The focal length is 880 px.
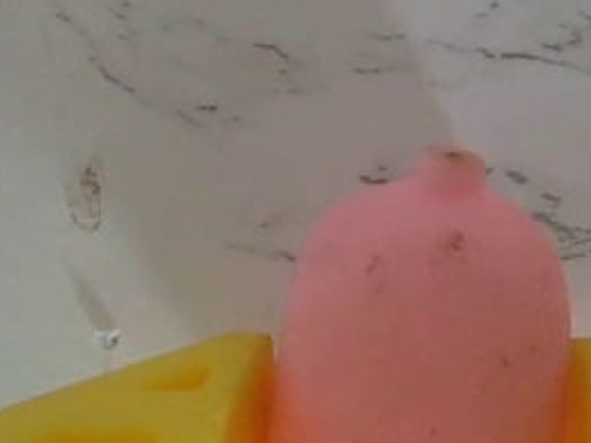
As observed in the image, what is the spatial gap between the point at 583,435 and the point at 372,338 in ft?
0.074

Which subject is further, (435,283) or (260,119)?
(260,119)

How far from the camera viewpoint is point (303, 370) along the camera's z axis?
8.4 cm

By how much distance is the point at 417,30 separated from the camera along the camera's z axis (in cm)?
10.1

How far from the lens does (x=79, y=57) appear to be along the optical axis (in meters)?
0.104

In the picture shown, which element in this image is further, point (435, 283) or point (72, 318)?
point (72, 318)

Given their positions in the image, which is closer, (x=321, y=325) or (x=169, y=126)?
(x=321, y=325)

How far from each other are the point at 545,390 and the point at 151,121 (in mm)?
53

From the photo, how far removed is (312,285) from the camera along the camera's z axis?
0.281 feet

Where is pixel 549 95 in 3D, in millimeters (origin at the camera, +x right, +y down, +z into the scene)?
(30, -15, 100)

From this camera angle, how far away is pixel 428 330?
7.8 cm

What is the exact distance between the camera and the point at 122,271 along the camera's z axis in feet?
0.344

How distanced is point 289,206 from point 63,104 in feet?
0.094

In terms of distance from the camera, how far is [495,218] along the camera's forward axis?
0.263ft

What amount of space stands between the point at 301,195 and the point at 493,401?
36 mm

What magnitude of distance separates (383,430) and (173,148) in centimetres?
4.2

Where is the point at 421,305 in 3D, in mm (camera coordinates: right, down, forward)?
(11, 7, 78)

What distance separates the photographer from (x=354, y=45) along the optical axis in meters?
0.102

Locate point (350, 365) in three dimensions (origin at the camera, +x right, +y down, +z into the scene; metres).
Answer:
(0.005, 0.013, 0.080)

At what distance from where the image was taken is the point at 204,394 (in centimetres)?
8.1
